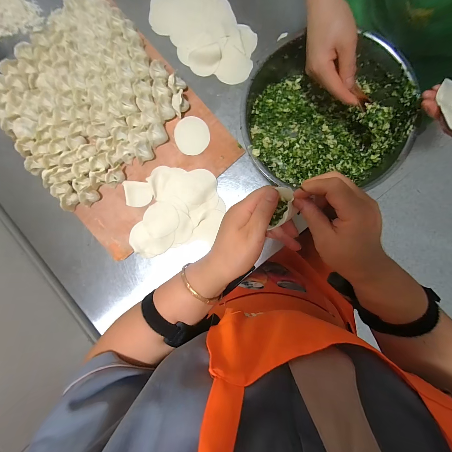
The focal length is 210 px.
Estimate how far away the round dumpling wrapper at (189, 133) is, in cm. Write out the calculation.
Edge pixels: (192, 116), (192, 156)
Real span ≈ 8.3 cm
Apparent span = 156 - 116 = 40 px
Distance = focal length × real span / apparent span = 210 × 8.3 / 40 = 43.6 cm
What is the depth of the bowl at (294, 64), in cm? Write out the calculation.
Edge pixels: (241, 131), (416, 132)
Real span ≈ 31.6 cm
Apparent span = √((416 - 241)² + (132 - 131)²) = 175 px
Distance = focal length × real span / apparent span = 210 × 31.6 / 175 = 37.9 cm
